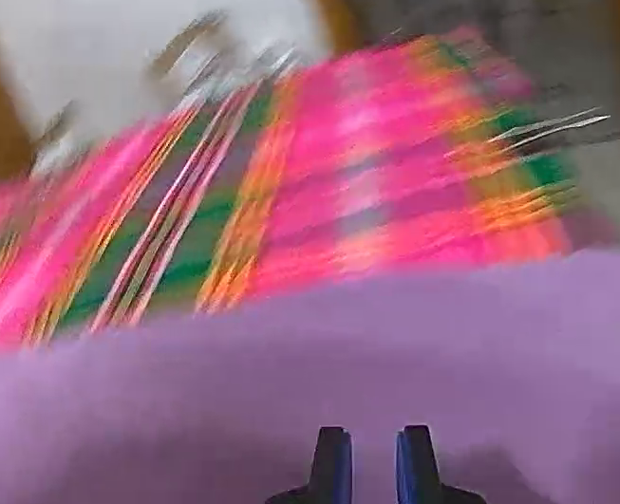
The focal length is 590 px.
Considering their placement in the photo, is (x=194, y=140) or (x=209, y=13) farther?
(x=209, y=13)

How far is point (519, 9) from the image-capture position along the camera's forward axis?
160.0cm

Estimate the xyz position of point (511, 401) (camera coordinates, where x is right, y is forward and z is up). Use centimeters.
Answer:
(5.9, 16.0, -4.4)

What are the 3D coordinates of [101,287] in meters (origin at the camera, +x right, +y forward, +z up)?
(-0.138, 0.366, -0.022)

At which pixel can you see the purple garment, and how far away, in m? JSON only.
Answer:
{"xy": [285, 384], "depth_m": 0.197}

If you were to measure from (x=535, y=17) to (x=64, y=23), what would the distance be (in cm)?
141.5

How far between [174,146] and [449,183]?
37.0 centimetres

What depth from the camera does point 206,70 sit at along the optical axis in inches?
53.97

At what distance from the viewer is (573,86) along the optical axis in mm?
1695

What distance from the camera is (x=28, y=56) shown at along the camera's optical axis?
1.563 m

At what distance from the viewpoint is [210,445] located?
187mm

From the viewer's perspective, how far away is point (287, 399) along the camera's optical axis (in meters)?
0.192

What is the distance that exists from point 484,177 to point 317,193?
10.7 centimetres

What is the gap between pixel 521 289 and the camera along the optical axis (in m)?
0.194

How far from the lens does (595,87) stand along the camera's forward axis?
5.512 ft

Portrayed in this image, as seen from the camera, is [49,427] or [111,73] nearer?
[49,427]

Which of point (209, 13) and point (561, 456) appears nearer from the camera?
point (561, 456)

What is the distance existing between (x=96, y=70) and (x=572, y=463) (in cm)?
170.9
